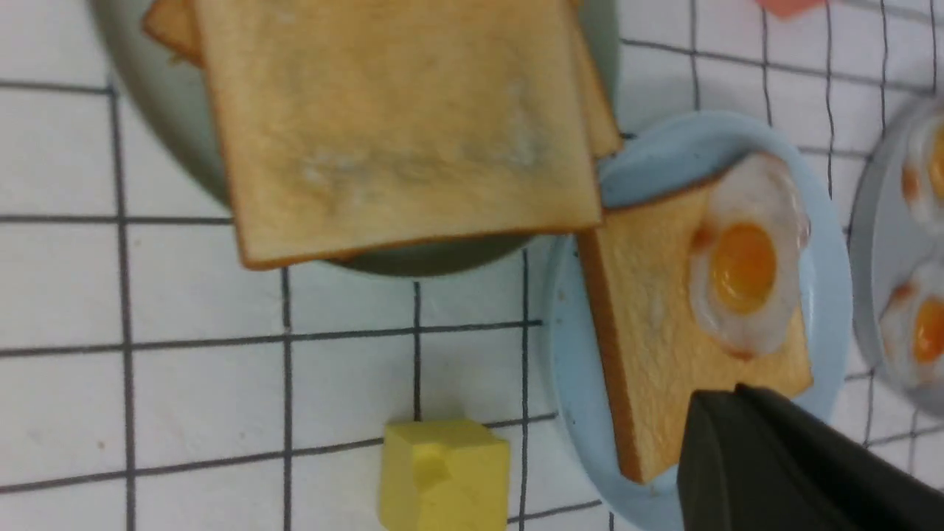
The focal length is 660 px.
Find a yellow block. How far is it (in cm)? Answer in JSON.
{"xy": [444, 474], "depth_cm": 22.1}
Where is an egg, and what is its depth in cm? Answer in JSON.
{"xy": [752, 234], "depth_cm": 29.7}
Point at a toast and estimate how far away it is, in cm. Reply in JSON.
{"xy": [664, 358], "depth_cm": 28.1}
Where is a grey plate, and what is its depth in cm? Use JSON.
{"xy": [889, 244], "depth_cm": 39.9}
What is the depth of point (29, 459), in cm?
19.0
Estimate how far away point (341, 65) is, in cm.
17.9
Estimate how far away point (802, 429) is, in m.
0.101
